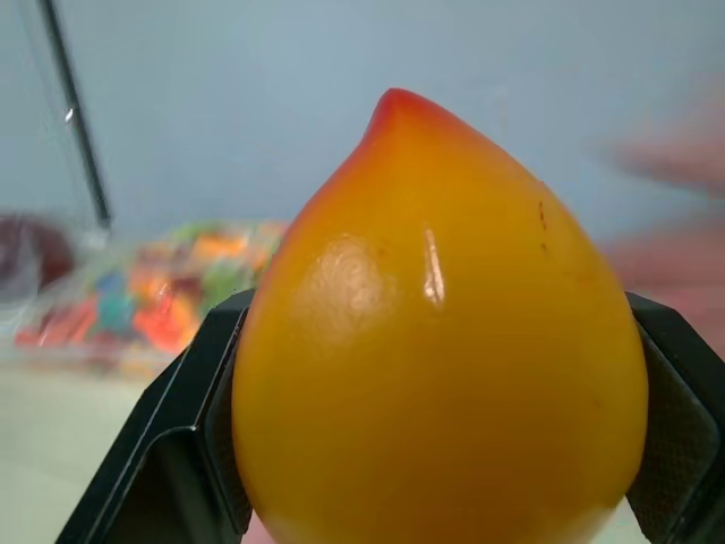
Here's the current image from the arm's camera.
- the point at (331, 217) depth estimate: 64 mm.
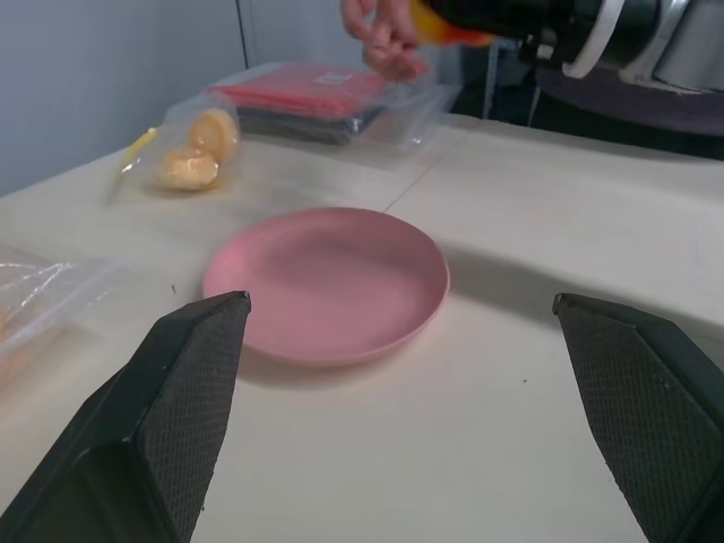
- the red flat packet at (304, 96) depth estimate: 597 mm.
